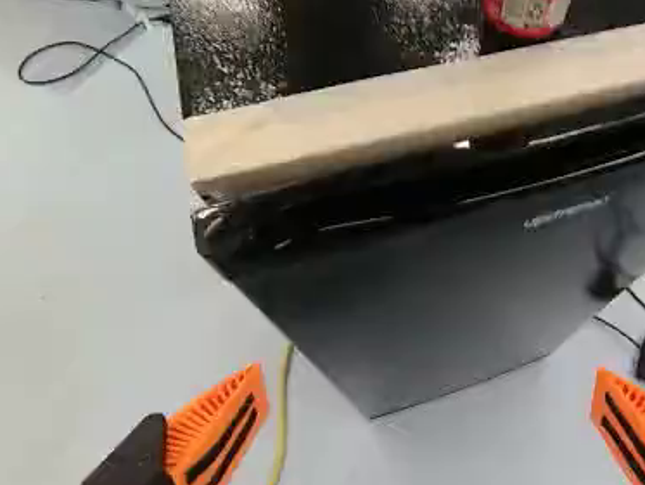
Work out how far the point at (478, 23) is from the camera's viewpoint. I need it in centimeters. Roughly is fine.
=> About 30 cm
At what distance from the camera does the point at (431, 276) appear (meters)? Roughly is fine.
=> About 0.33 m
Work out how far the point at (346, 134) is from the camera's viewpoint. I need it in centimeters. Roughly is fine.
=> About 27 cm
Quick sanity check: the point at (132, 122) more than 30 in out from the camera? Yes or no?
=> Yes
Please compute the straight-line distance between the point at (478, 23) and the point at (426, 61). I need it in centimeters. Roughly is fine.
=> About 5 cm
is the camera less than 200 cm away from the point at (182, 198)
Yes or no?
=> Yes
